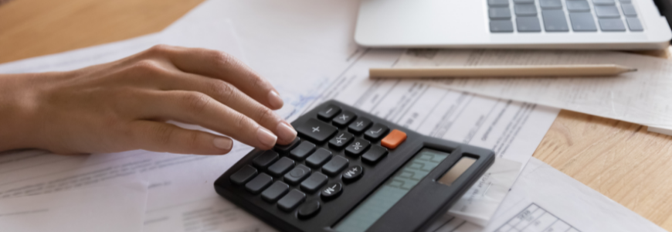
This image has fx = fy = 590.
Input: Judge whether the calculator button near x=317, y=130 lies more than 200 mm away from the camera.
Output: Yes.
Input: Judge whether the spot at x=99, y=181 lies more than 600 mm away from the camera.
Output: No.
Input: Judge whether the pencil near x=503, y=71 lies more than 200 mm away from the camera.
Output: Yes.
